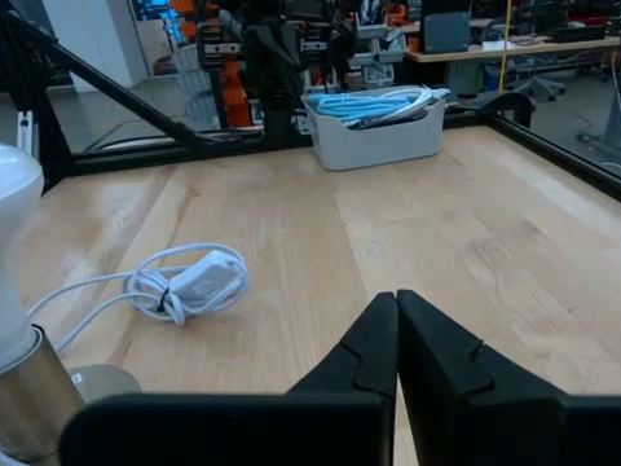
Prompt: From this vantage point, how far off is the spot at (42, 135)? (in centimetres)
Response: It's 67.4 cm away.

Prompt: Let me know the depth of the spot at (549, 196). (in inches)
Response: Looks like 16.8 in.

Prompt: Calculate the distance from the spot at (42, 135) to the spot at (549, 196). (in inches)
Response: Around 28.4 in.

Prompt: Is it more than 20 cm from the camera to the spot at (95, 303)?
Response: yes

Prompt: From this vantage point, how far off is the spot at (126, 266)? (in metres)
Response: The spot at (126, 266) sits about 0.424 m away.

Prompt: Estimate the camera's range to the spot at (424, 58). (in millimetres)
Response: About 2054 mm from the camera.

